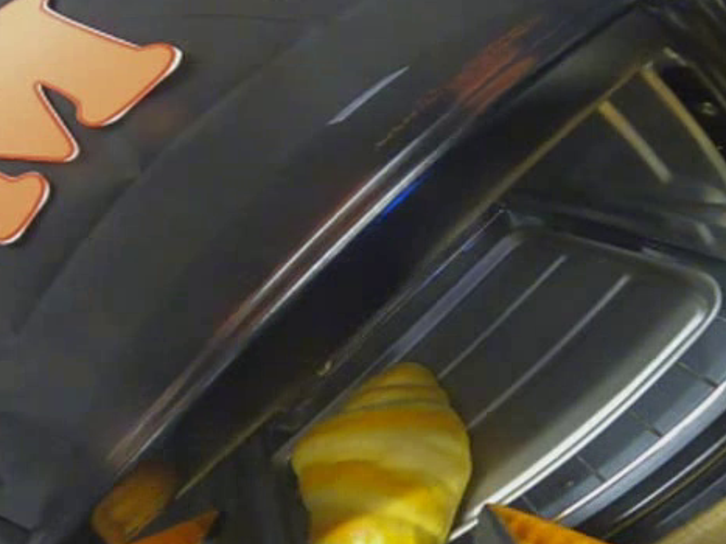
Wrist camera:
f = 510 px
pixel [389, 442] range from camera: 18 cm
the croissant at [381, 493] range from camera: 16 cm
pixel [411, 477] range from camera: 16 cm
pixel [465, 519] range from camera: 17 cm
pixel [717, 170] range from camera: 12 cm
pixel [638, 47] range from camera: 10 cm
